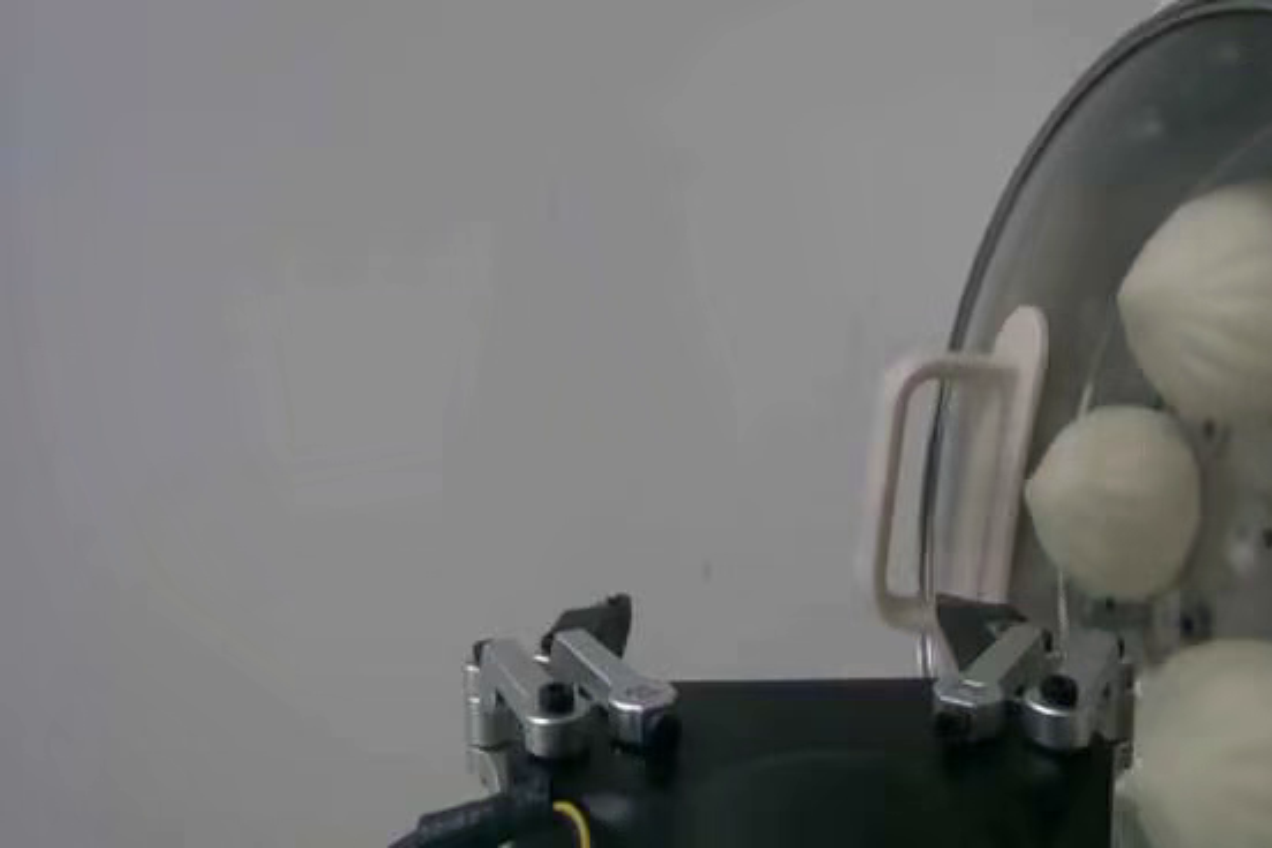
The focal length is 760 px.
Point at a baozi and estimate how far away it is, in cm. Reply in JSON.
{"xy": [1114, 505], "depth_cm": 28.8}
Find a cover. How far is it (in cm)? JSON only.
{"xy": [1081, 254], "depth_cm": 32.4}
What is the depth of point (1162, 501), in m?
0.281
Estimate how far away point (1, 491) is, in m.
0.507
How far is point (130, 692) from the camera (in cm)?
51.8
